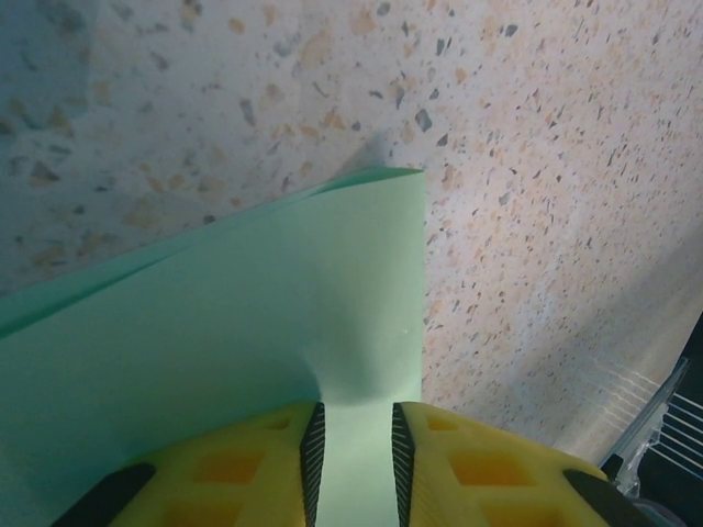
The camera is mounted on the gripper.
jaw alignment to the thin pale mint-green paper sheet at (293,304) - Left 11 mm, up 33 mm
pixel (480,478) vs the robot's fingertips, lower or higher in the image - Lower
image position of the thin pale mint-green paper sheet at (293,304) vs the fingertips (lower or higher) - Higher
